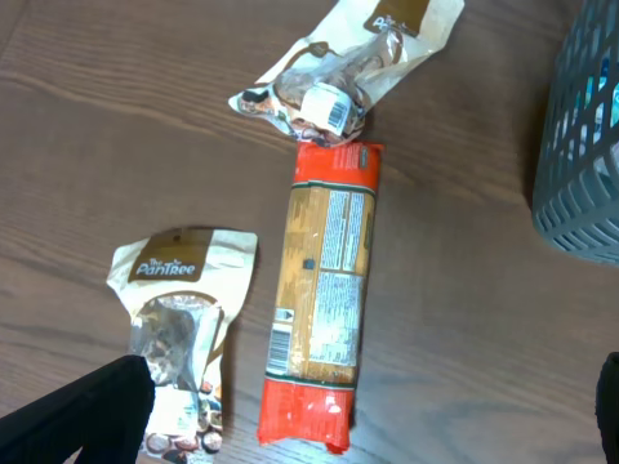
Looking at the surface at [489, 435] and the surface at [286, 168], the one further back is the surface at [286, 168].
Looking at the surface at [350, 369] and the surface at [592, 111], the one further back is the surface at [350, 369].
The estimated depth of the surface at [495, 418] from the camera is 369 mm.
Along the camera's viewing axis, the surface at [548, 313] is 378 mm out.
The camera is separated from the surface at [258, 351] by 418 mm.
